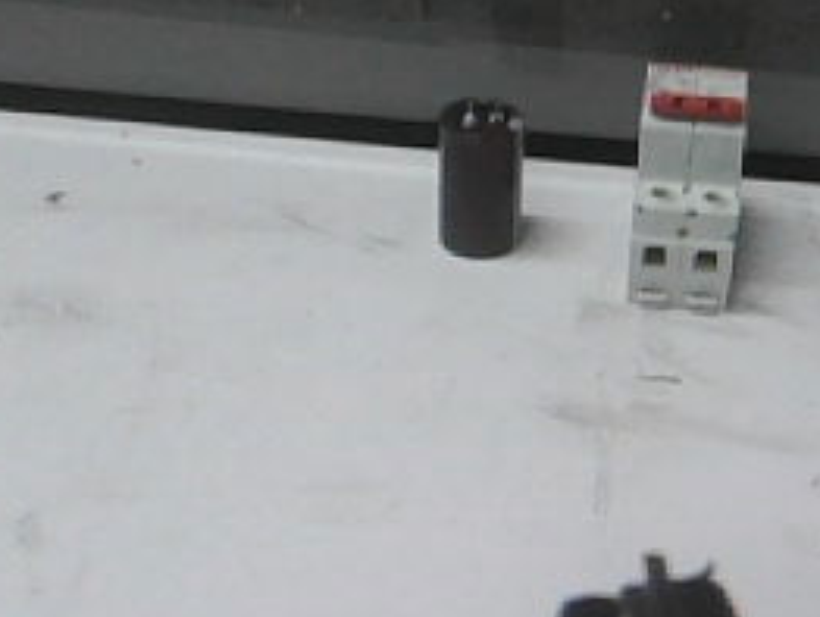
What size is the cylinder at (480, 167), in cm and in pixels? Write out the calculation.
Actual span ≈ 5.6 cm
Endpoints: (480, 101), (480, 258)
Apparent span = 258 - 101 = 157 px
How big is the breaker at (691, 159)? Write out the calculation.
Actual span ≈ 8.3 cm
Endpoints: (678, 306), (700, 66)
Apparent span = √((700 - 678)² + (306 - 66)²) = 241 px
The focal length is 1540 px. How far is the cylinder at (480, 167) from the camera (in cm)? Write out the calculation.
Depth = focal length · actual span / apparent span = 1540 · 5.6 / 157 = 54.9 cm
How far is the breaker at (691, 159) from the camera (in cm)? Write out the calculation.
Depth = focal length · actual span / apparent span = 1540 · 8.3 / 241 = 53.0 cm
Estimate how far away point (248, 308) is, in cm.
51.7
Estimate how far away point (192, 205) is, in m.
0.566
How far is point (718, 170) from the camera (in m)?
0.514
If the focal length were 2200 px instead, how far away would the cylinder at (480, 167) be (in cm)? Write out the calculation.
Depth = focal length · actual span / apparent span = 2200 · 5.6 / 157 = 78.5 cm
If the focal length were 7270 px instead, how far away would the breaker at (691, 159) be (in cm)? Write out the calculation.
Depth = focal length · actual span / apparent span = 7270 · 8.3 / 241 = 250.4 cm
